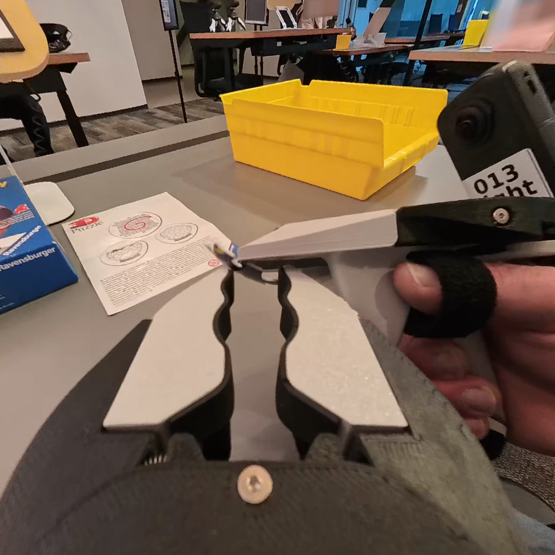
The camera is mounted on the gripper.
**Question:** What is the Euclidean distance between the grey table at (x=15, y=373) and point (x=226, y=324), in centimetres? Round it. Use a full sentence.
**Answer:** In the real scene, the grey table at (x=15, y=373) and point (x=226, y=324) are separated by 20 cm, point to point.

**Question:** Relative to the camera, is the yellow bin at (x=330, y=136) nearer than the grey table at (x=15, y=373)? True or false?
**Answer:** false

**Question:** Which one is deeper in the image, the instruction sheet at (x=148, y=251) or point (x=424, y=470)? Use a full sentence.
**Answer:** Checking point (x=424, y=470) against the instruction sheet at (x=148, y=251), the farther from the camera turns out to be the instruction sheet at (x=148, y=251).

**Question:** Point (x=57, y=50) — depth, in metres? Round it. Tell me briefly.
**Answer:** The camera is separated from point (x=57, y=50) by 1.41 m.

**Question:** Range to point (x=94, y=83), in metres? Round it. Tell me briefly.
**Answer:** Along the camera's viewing axis, point (x=94, y=83) is 3.68 m out.

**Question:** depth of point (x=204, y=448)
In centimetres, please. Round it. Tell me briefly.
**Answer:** Along the camera's viewing axis, point (x=204, y=448) is 16 cm out.

